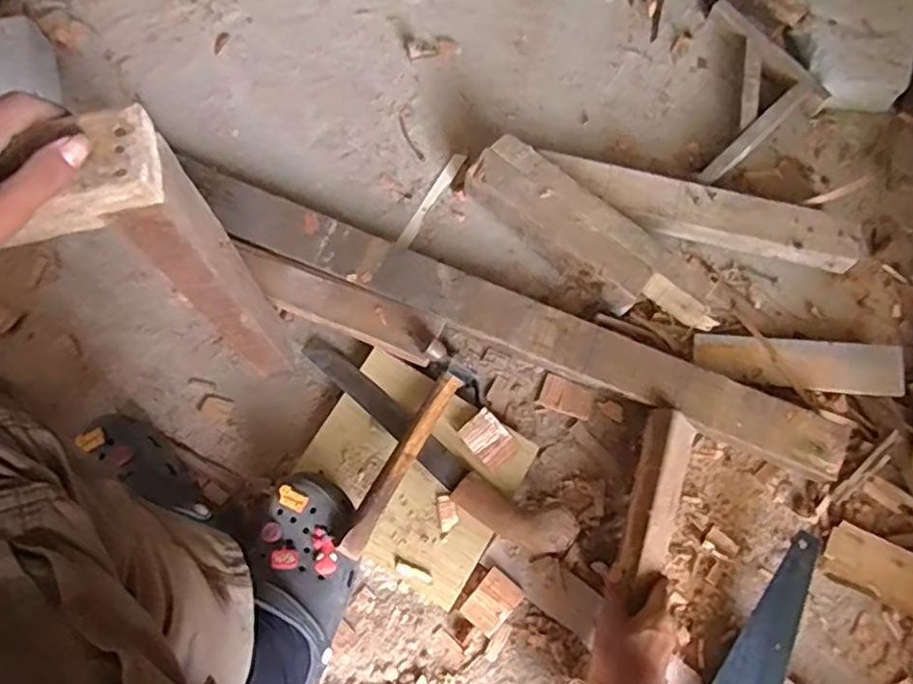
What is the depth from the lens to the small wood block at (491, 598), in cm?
70.2
